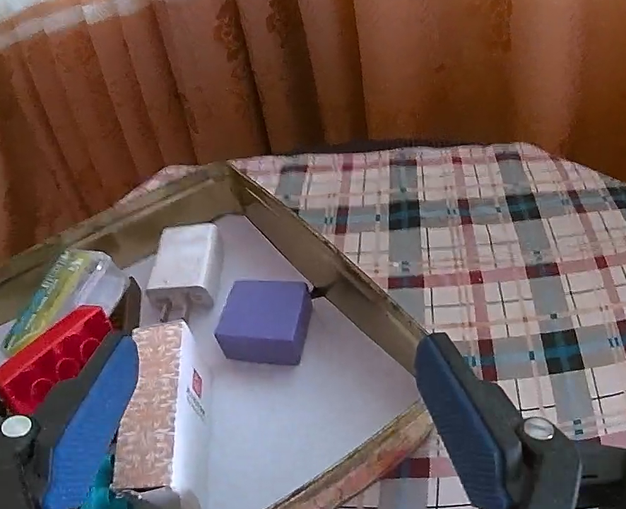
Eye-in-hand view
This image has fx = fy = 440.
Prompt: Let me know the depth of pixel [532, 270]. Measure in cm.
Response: That's 23.1 cm.

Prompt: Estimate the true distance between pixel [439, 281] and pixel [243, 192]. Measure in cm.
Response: Just about 13.0 cm.

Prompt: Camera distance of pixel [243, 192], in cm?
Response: Approximately 26.7 cm.

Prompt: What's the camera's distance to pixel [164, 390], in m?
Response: I'd say 0.153 m.

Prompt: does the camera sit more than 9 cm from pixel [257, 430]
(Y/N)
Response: Y

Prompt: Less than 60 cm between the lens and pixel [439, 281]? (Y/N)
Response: Y

